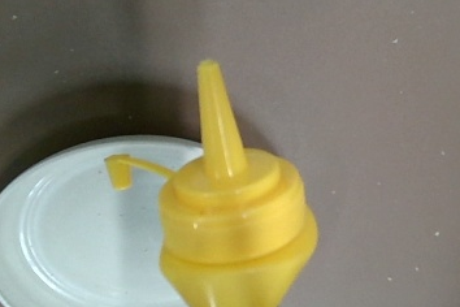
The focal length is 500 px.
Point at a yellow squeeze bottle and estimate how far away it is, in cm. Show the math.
Pixel: (238, 221)
Edges: (164, 240), (293, 280)
Apparent span = √((293 - 164)² + (280 - 240)²) = 135 px
Actual span ≈ 3.4 cm
Depth = focal length · actual span / apparent span = 500 · 3.4 / 135 = 12.6 cm
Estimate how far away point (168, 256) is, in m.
0.128
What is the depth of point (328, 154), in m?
0.331
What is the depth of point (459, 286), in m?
0.445
